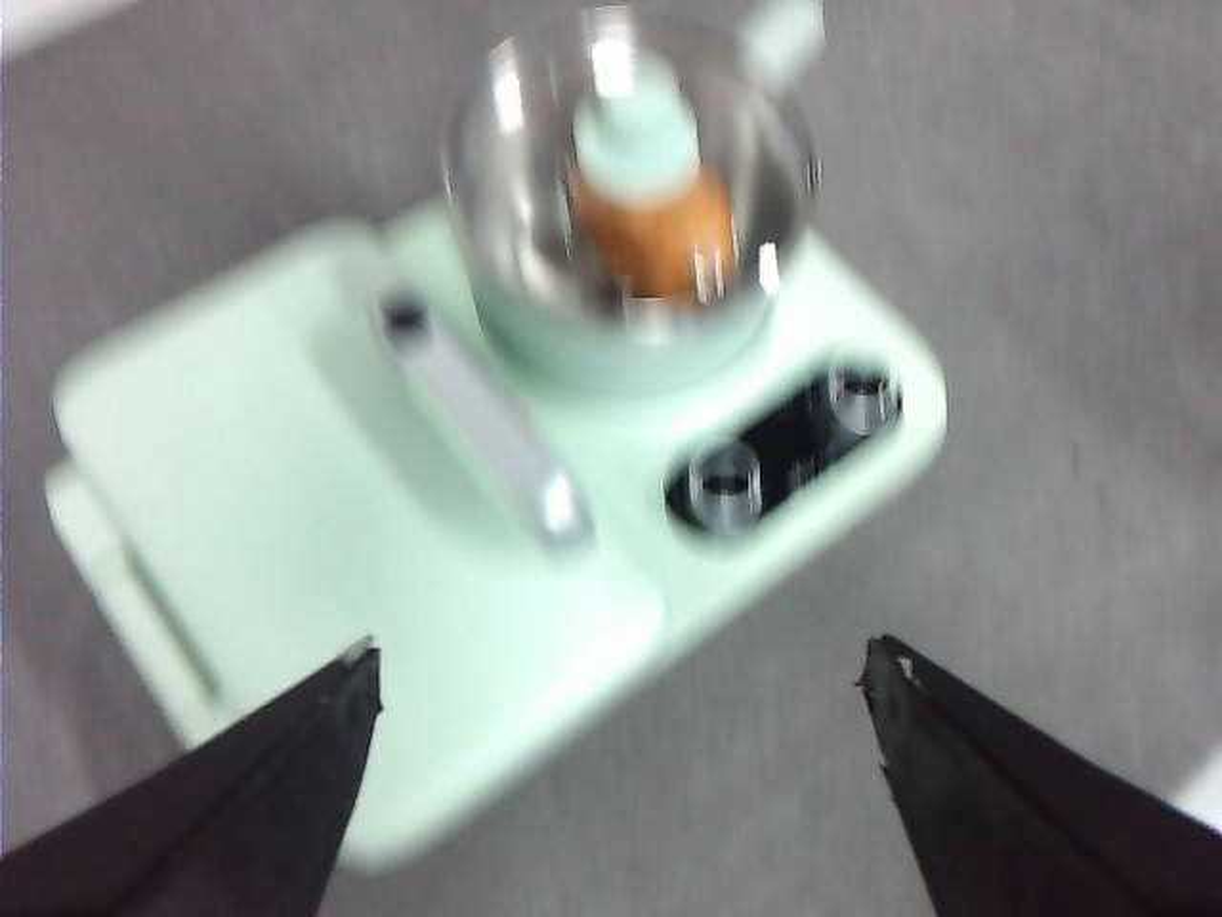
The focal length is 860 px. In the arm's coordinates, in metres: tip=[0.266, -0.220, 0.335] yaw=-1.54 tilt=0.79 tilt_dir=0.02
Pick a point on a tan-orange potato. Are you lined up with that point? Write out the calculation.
Tan-orange potato: pixel (653, 230)
Going straight down, the gripper lands at: (626, 804)
Error right in the image ≈ 0.012 m
Error up in the image ≈ 0.209 m
Image right, in the arm's axes = (cos(yaw), sin(yaw)) = (cos(-1.54), sin(-1.54)) = (0.031, -1.000)
Image up, in the arm's axes = (-sin(yaw), cos(yaw)) = (1.000, 0.031)
Move = error right × image right + error up × image up = 0.012 × (0.031, -1.000) + 0.209 × (1.000, 0.031) = (0.209, -0.006) m
New position = tip + move = (0.266, -0.220) + (0.209, -0.006) = (0.475, -0.226) m
Distance to move = √(0.209² + (-0.006)²) = 0.209 m
Lined up (within 0.02 m)? 0.209 ≥ 0.02, so no
